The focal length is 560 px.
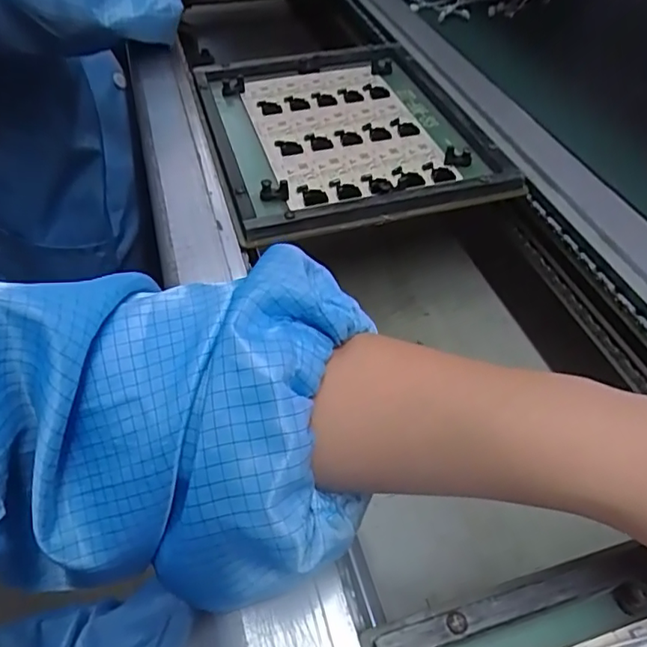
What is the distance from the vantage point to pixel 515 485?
0.605ft

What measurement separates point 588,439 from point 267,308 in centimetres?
11.2

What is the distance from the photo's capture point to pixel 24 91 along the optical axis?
0.545 m

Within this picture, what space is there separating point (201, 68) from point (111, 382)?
394 millimetres

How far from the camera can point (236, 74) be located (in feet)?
1.627

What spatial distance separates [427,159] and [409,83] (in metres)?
0.113

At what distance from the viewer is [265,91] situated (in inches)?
19.18

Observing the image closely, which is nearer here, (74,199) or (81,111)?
(81,111)

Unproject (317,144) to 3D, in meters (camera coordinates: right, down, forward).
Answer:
(-0.005, -0.137, 0.428)

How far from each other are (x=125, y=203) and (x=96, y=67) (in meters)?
0.166

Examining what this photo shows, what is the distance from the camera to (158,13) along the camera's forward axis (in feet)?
1.542

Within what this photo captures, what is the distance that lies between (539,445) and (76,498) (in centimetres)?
16.6

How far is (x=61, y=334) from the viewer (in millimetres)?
180

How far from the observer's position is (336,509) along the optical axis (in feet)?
0.699

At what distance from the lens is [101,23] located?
1.553ft

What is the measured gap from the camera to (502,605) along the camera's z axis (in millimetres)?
205

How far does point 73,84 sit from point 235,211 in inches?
13.00

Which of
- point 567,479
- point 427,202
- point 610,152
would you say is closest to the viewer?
point 567,479

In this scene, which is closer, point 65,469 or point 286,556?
point 286,556

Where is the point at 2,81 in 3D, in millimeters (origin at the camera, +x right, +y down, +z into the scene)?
(-304, -230, 528)

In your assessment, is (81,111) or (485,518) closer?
(485,518)

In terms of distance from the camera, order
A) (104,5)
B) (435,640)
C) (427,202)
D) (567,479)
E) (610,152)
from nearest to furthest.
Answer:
(567,479) → (435,640) → (427,202) → (104,5) → (610,152)

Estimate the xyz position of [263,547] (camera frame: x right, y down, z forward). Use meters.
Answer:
(-0.019, 0.072, 0.178)
